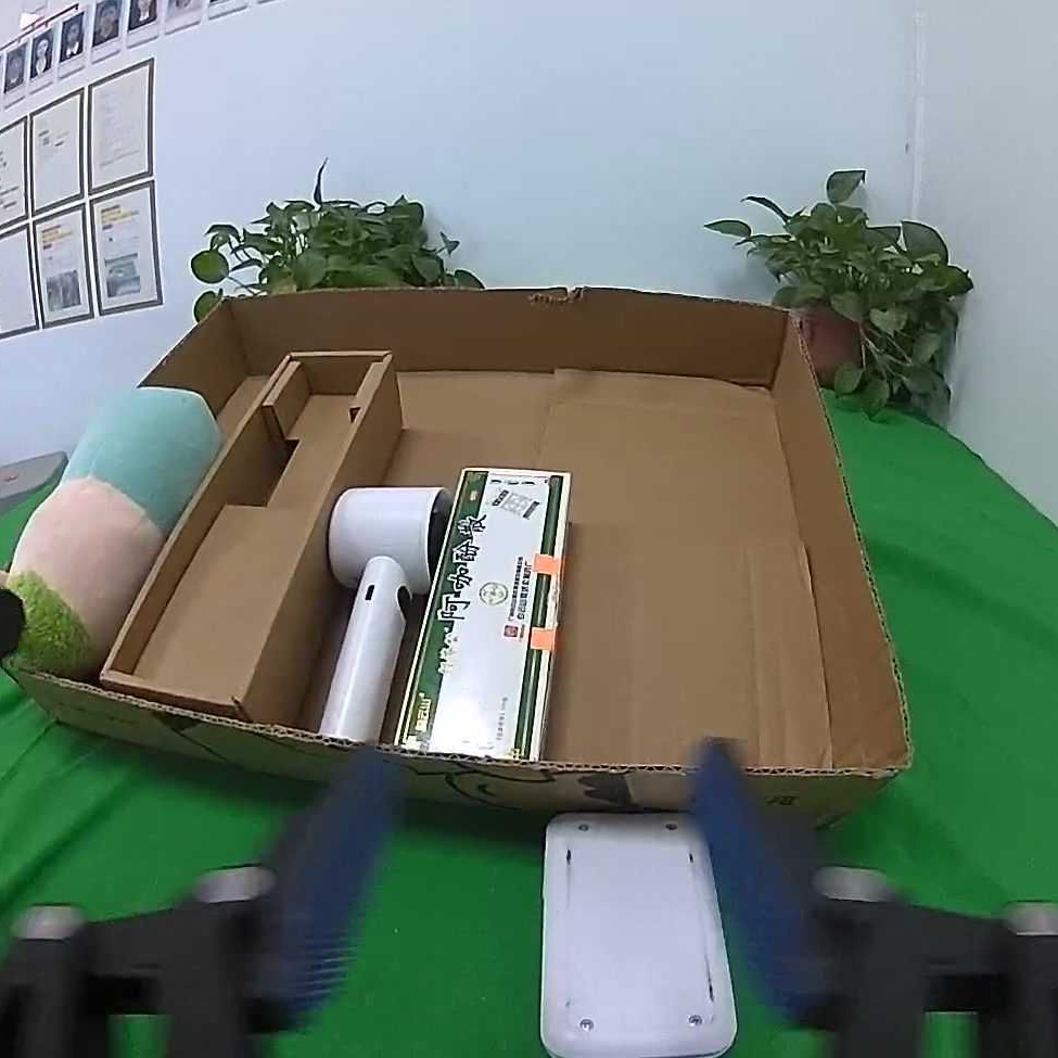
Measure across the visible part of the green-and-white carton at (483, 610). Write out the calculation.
Actual span ≈ 6.2 cm
Edges: (428, 604), (556, 620)
Span in pixels = √((556 - 428)² + (620 - 604)²) = 129 px
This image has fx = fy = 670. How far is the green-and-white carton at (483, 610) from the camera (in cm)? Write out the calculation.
Distance from the camera = focal length × actual span / span in pixels = 670 × 6.2 / 129 = 32.2 cm
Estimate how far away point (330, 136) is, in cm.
109.2
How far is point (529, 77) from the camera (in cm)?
99.3
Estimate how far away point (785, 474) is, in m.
0.426
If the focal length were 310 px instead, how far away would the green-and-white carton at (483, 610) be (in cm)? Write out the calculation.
Distance from the camera = focal length × actual span / span in pixels = 310 × 6.2 / 129 = 14.9 cm
